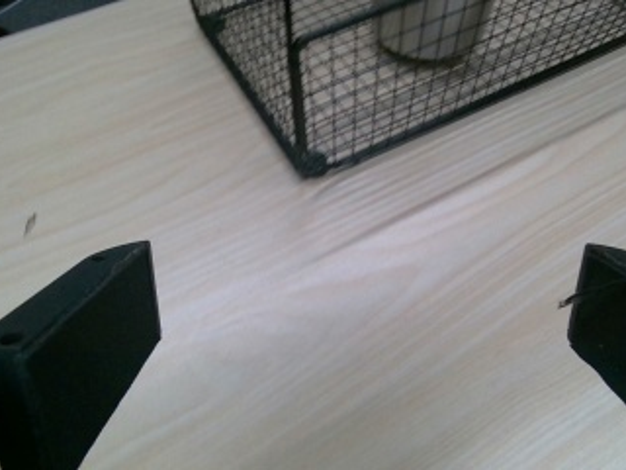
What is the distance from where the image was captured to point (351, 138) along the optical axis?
283 millimetres

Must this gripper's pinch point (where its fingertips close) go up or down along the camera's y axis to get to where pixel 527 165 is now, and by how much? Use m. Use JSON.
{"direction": "up", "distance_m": 0.051}

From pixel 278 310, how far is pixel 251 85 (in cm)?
17.5

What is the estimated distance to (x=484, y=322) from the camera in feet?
0.700

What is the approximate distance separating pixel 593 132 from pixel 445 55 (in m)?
0.114

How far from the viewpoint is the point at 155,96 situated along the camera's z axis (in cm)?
31.9

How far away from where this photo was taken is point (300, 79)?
8.01 inches

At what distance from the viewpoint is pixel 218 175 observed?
0.275 m

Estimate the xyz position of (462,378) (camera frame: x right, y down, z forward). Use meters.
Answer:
(0.071, 0.068, 0.199)

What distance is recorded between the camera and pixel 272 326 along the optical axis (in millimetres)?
220

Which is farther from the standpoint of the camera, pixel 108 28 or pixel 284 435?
pixel 108 28

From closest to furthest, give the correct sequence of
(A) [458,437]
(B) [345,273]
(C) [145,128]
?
(A) [458,437]
(B) [345,273]
(C) [145,128]

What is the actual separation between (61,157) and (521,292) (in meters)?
0.302

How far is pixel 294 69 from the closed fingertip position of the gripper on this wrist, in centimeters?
12.0

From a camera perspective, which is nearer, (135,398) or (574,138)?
(135,398)

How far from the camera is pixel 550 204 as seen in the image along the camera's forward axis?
0.815 feet

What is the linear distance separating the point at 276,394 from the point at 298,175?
13.4 centimetres

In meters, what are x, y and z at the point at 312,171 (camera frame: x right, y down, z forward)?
(0.000, -0.040, 0.265)

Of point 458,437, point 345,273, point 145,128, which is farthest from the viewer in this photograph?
point 145,128

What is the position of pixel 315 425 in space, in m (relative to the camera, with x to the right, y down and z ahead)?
(0.001, 0.087, 0.194)

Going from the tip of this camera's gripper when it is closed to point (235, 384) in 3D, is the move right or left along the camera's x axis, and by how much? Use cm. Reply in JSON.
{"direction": "left", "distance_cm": 5.1}

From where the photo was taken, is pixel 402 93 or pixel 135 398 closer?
pixel 135 398

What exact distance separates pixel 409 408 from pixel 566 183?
0.558 feet

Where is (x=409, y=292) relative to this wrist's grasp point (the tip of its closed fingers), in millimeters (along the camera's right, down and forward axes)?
(38, 24, 112)

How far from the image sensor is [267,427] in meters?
0.195

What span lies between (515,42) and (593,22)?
0.256ft

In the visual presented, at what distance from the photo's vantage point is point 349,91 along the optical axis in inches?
12.14
